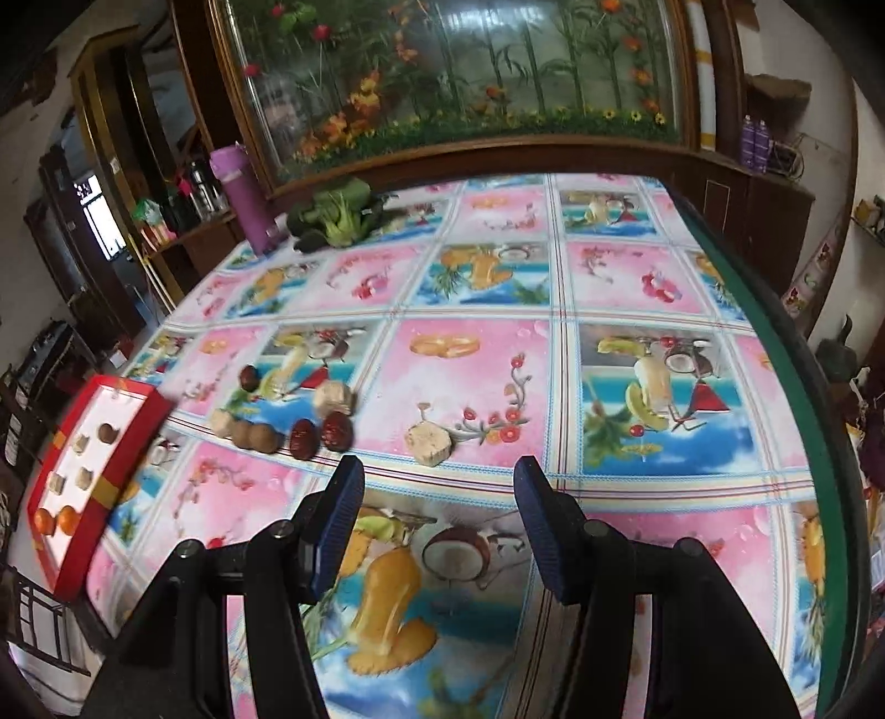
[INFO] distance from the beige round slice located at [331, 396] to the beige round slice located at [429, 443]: 7.5 cm
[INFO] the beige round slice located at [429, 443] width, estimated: 2.3 cm
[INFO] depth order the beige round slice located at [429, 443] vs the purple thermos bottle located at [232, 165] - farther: the purple thermos bottle
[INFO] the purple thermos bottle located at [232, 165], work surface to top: 19.9 cm
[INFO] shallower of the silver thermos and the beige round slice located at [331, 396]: the beige round slice
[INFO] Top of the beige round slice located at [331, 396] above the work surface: 2.3 cm
